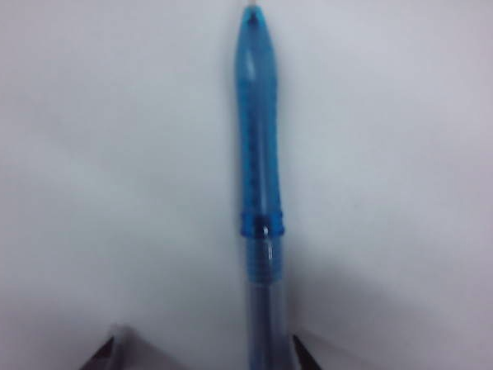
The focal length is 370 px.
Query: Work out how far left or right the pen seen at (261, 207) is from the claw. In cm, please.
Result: 1.6 centimetres right.
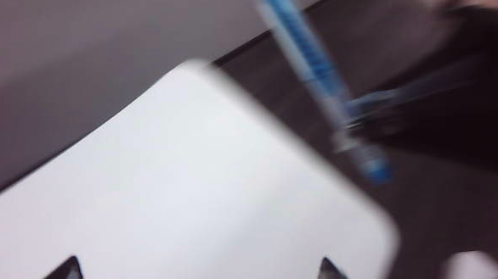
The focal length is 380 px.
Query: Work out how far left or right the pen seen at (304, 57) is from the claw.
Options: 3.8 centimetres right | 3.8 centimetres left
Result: 3.8 centimetres right
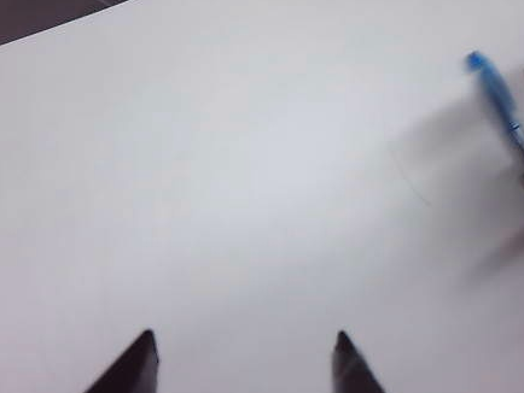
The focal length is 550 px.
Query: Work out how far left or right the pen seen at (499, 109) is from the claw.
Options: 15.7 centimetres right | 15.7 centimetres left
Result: 15.7 centimetres right
